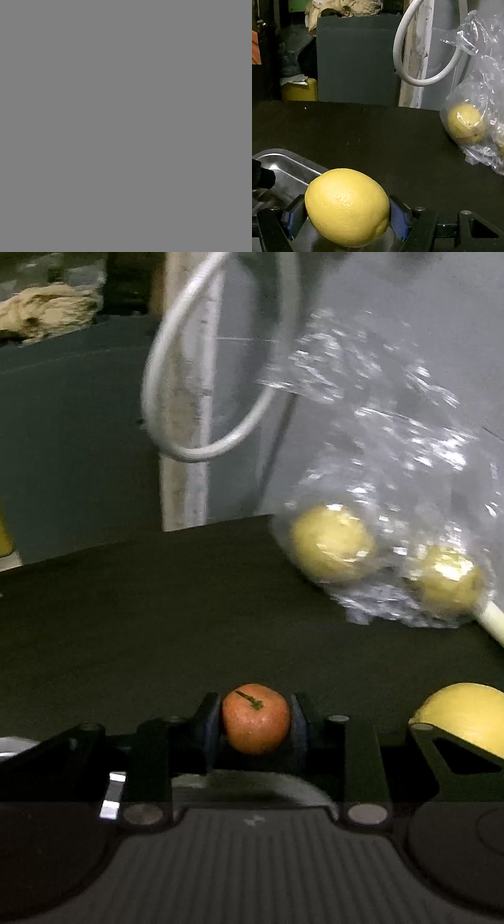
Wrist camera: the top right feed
Input: Check whether the distance from the camera to the lemon at (x=347, y=207) exceeds 210 mm.
Output: no
Input: Which is the more distant of the spot at pixel (x=415, y=171) and the spot at pixel (x=323, y=108)?
Output: the spot at pixel (x=323, y=108)
Input: ok so the spot at pixel (x=429, y=122) and the spot at pixel (x=465, y=162), which one is further away from the camera in this shot
Output: the spot at pixel (x=429, y=122)
